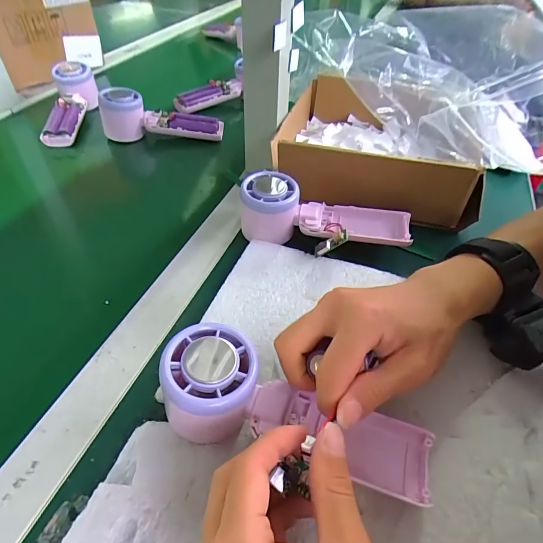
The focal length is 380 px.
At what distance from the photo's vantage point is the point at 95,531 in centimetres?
20.4

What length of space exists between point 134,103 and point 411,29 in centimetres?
35.6

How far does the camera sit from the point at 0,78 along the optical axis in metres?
0.553

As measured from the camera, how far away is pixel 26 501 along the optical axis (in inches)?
8.76

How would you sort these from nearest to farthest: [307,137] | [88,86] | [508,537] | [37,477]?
[508,537] < [37,477] < [307,137] < [88,86]

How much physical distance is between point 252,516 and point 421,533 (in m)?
0.115

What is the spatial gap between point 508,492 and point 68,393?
28.8cm

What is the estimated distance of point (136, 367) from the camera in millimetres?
284

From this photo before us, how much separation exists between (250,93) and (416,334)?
0.326 metres

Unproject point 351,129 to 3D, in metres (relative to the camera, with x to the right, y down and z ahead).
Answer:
(0.104, -0.186, 0.495)

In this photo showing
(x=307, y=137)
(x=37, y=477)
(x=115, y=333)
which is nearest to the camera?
(x=37, y=477)

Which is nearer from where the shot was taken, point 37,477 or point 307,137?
point 37,477

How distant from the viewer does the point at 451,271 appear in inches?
10.75

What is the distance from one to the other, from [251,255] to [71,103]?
15.70 inches

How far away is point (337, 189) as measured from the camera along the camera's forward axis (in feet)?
1.341

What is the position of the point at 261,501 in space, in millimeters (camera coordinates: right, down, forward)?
(-4, 96, 158)

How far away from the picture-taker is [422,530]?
0.208 m

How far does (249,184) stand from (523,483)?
1.005 ft

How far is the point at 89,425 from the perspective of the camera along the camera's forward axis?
0.833 feet

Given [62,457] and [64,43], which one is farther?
[64,43]

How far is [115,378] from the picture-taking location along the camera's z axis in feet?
0.909

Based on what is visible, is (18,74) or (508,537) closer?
(508,537)

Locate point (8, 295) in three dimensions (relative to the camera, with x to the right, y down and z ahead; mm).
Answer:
(-488, 45, 700)
